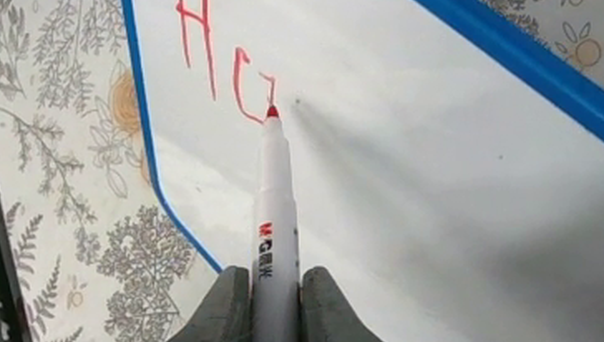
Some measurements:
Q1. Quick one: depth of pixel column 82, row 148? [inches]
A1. 16.1

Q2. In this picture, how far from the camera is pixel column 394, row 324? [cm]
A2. 21.9

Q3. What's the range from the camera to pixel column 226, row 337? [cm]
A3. 10.2

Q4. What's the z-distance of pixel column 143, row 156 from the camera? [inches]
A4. 15.4

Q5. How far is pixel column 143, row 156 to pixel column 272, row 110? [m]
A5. 0.202

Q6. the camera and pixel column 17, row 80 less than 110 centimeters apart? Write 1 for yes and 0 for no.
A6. 1

